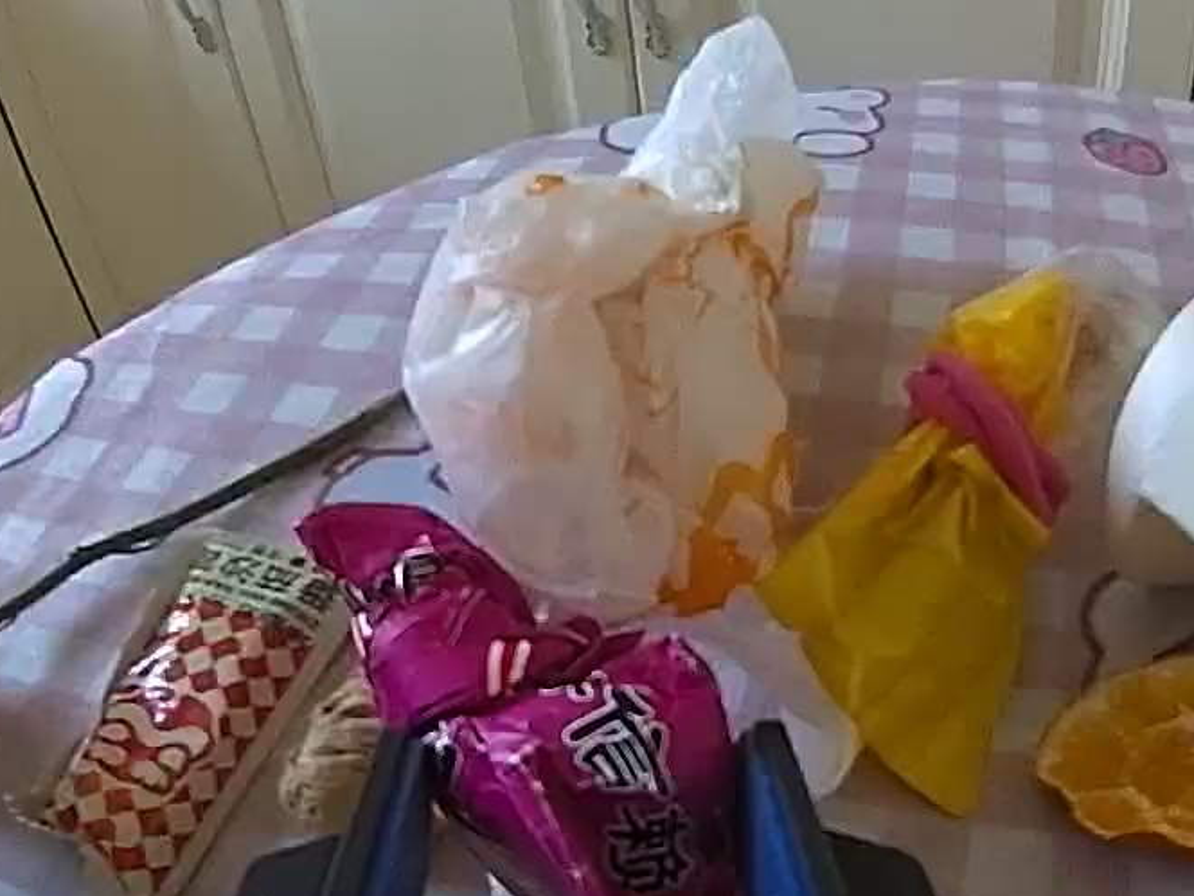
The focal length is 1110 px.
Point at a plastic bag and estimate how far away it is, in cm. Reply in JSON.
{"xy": [597, 339], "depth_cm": 12.7}
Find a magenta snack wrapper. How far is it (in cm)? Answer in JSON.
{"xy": [587, 743], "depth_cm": 11.2}
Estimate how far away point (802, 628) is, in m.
0.145
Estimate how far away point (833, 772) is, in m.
0.146
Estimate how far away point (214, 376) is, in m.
0.242
